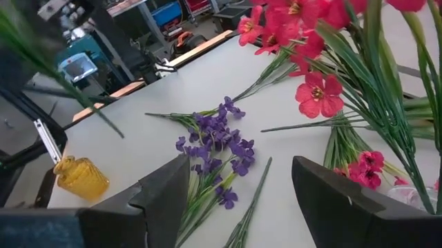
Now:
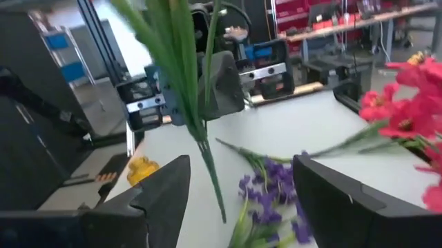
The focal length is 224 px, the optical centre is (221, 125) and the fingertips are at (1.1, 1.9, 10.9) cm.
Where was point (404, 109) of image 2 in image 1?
[266, 27]
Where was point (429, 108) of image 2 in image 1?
[279, 19]
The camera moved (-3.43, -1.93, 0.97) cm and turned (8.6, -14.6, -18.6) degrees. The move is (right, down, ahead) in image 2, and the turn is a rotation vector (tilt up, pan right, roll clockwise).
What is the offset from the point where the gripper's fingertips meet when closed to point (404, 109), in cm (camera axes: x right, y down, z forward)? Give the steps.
Match in image 1: (266, 27)
Lens distortion: small
Without the rotation = (266, 27) rotated by (-8.6, 14.6, 18.6) degrees = (352, 86)
Shift in x = 352 - 404 = -52 px
Pixels from centre = 352 - 221 = 131 px
Depth = (focal length · move right - pixels from centre · move ahead) / shift = (224 · (-3.43) - 131 · 0.97) / (-52) = (-768.32 - 127.07) / (-52) = -895.39 / (-52) = 17.2 cm
Right of the camera ≈ 14.2 cm
Down from the camera ≈ -1.2 cm
Offset = (right, down, depth) - fingertips = (14.2, -1.2, 17.2) - (1.1, 1.9, 10.9) = (13.1, -3.1, 6.3) cm
If I closed now, would that point be between the fingertips? no
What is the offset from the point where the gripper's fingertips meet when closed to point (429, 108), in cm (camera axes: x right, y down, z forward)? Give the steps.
Match in image 1: (279, 19)
Lens distortion: small
Without the rotation = (279, 19) rotated by (-8.6, 14.6, 18.6) degrees = (369, 82)
Shift in x = 369 - 429 = -60 px
Pixels from centre = 369 - 221 = 148 px
Depth = (focal length · move right - pixels from centre · move ahead) / shift = (224 · (-3.43) - 148 · 0.97) / (-60) = (-768.32 - 143.56) / (-60) = -911.88 / (-60) = 15.2 cm
Right of the camera ≈ 14.3 cm
Down from the camera ≈ -1.2 cm
Offset = (right, down, depth) - fingertips = (14.3, -1.2, 15.2) - (1.1, 1.9, 10.9) = (13.2, -3.1, 4.3) cm
If I closed now, would that point be between the fingertips? no
